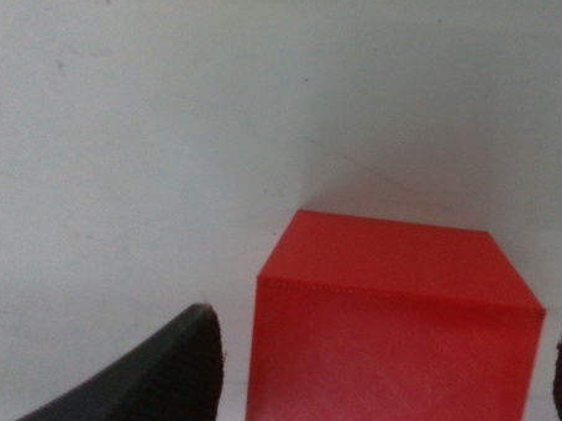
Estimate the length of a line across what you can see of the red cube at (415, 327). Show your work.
True size ≈ 5.4 cm
Edge pixels: (256, 314), (538, 337)
Size in pixels = sqrt((538 - 256)^2 + (337 - 314)^2) = 283 px
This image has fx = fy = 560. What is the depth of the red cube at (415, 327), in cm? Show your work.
Distance from the camera = focal length * true size / size in pixels = 560 * 5.4 / 283 = 10.7 cm
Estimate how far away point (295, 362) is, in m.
0.105
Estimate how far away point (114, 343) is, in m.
0.163
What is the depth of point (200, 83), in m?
0.144
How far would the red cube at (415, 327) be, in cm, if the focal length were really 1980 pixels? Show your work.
Distance from the camera = focal length * true size / size in pixels = 1980 * 5.4 / 283 = 37.8 cm
